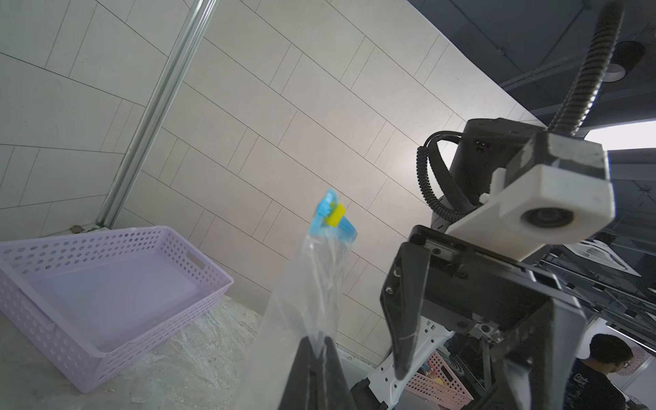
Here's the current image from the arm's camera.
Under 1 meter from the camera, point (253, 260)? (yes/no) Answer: yes
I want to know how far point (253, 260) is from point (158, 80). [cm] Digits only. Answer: 51.4
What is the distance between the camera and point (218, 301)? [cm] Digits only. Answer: 61.9
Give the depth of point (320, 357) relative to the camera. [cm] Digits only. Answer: 7.9
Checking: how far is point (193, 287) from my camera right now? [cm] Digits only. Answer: 61.6
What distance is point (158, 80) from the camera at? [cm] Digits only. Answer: 57.9
